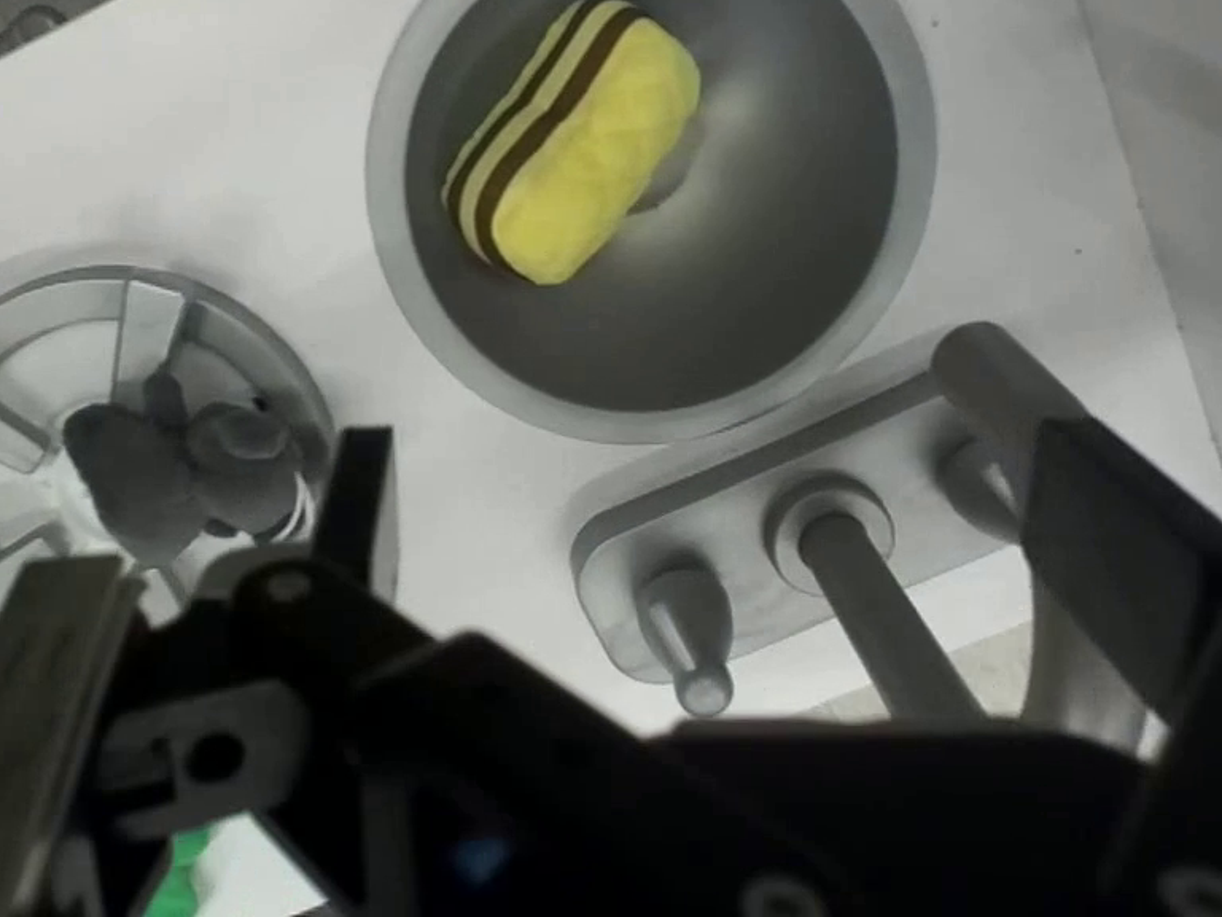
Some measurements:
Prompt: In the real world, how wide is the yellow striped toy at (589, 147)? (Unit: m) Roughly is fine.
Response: 0.05 m

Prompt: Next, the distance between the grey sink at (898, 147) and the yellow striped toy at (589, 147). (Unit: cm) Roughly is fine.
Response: 9 cm

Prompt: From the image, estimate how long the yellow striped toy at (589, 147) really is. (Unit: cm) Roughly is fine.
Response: 9 cm

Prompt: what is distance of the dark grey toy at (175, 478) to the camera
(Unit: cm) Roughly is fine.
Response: 33 cm

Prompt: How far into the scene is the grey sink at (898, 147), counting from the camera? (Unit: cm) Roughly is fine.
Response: 35 cm

